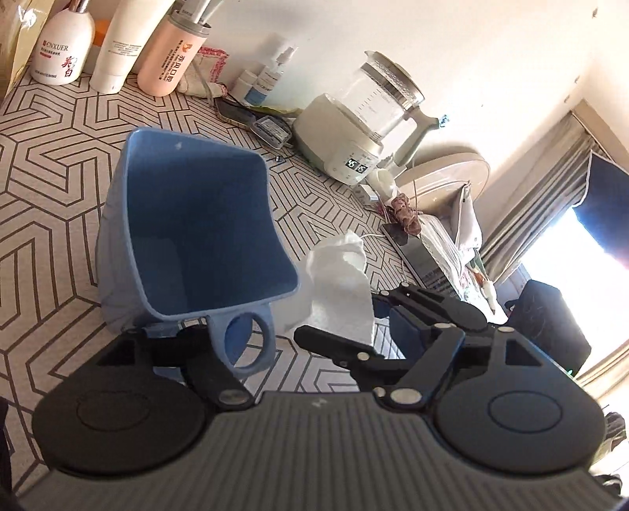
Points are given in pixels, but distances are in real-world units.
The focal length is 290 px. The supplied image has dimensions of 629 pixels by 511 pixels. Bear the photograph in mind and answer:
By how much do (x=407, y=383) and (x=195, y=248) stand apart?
14.8 cm

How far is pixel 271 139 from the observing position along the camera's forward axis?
0.421 meters

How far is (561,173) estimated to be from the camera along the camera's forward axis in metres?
1.886

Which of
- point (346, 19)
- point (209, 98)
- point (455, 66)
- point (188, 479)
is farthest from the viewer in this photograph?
point (455, 66)

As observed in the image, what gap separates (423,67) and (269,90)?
462 mm

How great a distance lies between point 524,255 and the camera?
208.1 cm

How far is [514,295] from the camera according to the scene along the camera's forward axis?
2.236 metres

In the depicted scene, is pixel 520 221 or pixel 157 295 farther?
pixel 520 221

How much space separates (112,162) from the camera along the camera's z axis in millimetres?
210

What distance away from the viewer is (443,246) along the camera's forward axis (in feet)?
4.141

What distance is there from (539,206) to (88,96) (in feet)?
9.278

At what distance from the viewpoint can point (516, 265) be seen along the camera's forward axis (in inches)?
83.64

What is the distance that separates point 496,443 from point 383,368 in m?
0.129

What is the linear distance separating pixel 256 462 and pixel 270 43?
562 millimetres

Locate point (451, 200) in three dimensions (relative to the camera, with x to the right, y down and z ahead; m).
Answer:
(0.800, -0.260, 1.636)

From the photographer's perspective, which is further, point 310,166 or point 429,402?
point 310,166

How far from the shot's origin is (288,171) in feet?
1.428

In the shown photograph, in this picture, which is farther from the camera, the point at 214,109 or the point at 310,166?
the point at 310,166

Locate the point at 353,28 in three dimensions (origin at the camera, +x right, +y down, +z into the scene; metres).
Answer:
(0.071, -0.435, 0.476)

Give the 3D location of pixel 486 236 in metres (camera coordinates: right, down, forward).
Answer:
(1.487, -0.066, 2.302)

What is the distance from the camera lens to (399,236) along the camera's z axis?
0.575m

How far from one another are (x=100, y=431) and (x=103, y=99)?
35.3 cm

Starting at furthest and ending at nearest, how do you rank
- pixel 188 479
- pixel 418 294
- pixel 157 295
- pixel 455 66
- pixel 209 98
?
pixel 455 66, pixel 209 98, pixel 418 294, pixel 157 295, pixel 188 479
